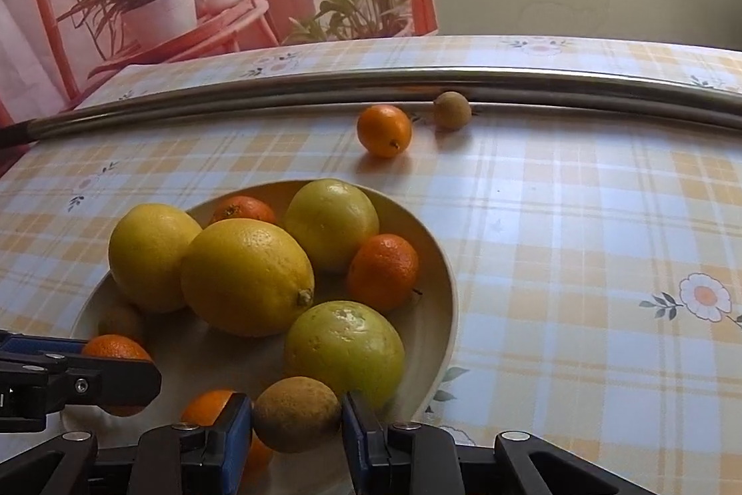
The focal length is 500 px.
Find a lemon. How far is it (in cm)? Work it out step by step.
Pixel: (247, 276)
Opposite edges: (248, 219), (248, 336)
Apparent size = 336 − 219 = 117 px
Real size ≈ 5.2 cm
Depth = focal length × real size / apparent size = 500 × 5.2 / 117 = 22.2 cm
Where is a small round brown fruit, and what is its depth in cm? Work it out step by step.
Pixel: (299, 411)
Opposite edges: (297, 377), (297, 452)
Apparent size = 452 − 377 = 75 px
Real size ≈ 2.2 cm
Depth = focal length × real size / apparent size = 500 × 2.2 / 75 = 14.7 cm
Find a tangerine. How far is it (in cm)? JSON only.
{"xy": [384, 129], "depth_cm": 30.3}
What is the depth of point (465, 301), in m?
0.229
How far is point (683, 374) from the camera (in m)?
0.165
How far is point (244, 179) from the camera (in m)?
0.353
